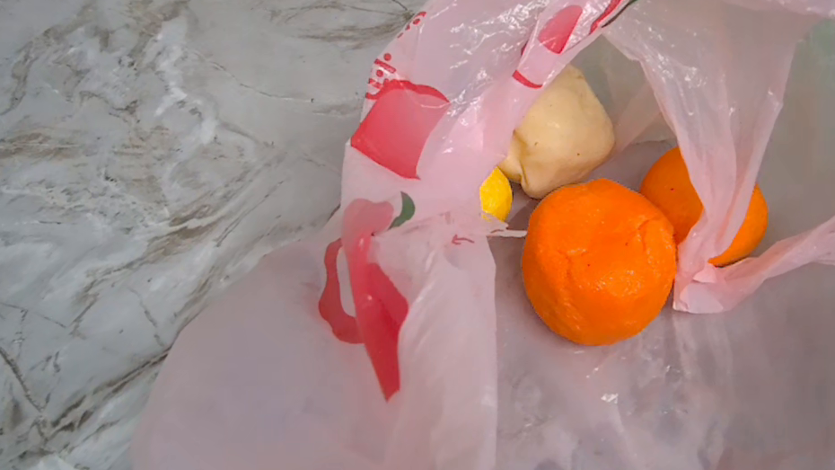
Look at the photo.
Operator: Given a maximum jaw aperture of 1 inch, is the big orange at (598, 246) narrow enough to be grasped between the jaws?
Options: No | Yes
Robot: No
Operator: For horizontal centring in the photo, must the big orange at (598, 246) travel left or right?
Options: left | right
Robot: left
